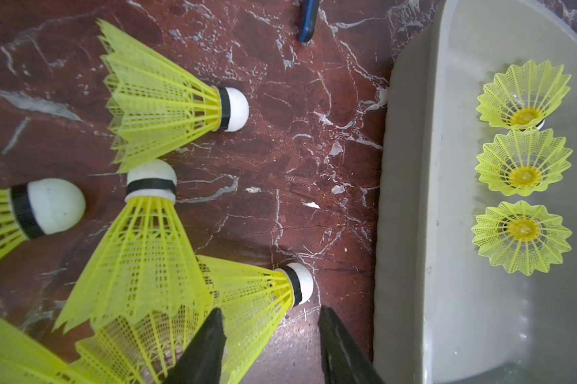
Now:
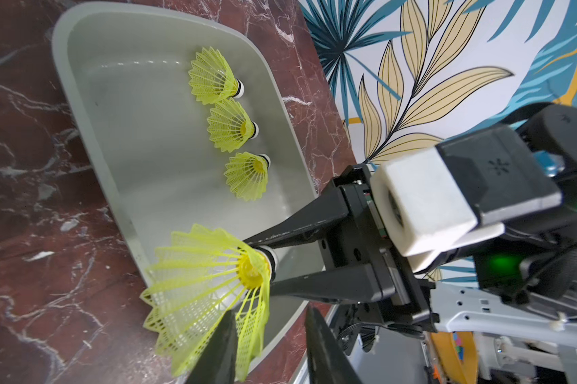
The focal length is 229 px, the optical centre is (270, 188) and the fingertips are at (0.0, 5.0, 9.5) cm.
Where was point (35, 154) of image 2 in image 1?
[342, 113]
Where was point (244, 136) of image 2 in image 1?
[523, 185]
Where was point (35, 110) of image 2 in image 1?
[357, 74]
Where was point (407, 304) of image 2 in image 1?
out of view
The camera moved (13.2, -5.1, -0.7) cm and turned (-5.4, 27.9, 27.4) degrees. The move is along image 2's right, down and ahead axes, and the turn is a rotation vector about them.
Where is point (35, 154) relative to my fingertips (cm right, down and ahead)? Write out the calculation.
Same point in image 1: (342, 113)
Lens distortion: small
Without the rotation = (342, 113) rotated by (5.4, -27.9, -27.4) degrees = (182, 89)
Shift in x = 182 - 35 = 147 px
Pixels from centre = 182 - 270 = -88 px
Depth = (focal length × move right - pixels from centre × move ahead) / shift = (229 × 13.2 - (-88) × (-0.7)) / 147 = (3022.8 - 61.6) / 147 = 2961.2 / 147 = 20.1 cm
Right of the camera ≈ -20.8 cm
Down from the camera ≈ -2.8 cm
From the fingertips = (right, down, depth) - fingertips = (-20.8, -2.8, 20.1) - (0.0, 5.0, 9.5) = (-20.8, -7.8, 10.6) cm
If I closed now, would that point be between the fingertips? no
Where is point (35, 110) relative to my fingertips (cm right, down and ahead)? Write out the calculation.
Same point in image 1: (357, 74)
Lens distortion: small
Without the rotation = (357, 74) rotated by (5.4, -27.9, -27.4) degrees = (177, 45)
Shift in x = 177 - 35 = 142 px
Pixels from centre = 177 - 270 = -93 px
Depth = (focal length × move right - pixels from centre × move ahead) / shift = (229 × 13.2 - (-93) × (-0.7)) / 142 = (3022.8 - 65.1) / 142 = 2957.7 / 142 = 20.8 cm
Right of the camera ≈ -21.4 cm
Down from the camera ≈ -6.7 cm
From the fingertips = (right, down, depth) - fingertips = (-21.4, -6.7, 20.8) - (0.0, 5.0, 9.5) = (-21.4, -11.7, 11.3) cm
If I closed now, would that point be between the fingertips? no
